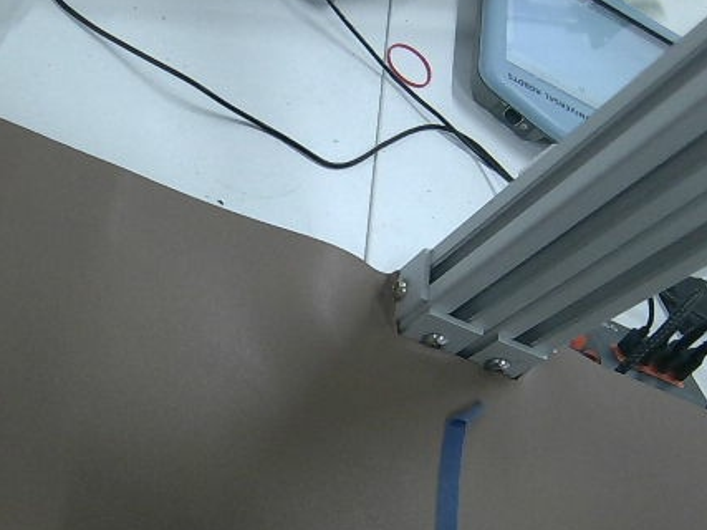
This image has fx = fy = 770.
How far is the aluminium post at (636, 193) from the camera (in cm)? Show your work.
Actual span ≈ 6.4 cm
Edges: (583, 128), (699, 268)
Span in pixels = √((699 − 583)² + (268 − 128)²) = 182 px
Depth = focal length × actual span / span in pixels = 770 × 6.4 / 182 = 27.1 cm
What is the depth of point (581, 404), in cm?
36.2
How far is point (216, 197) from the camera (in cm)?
46.5
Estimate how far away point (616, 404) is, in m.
0.372
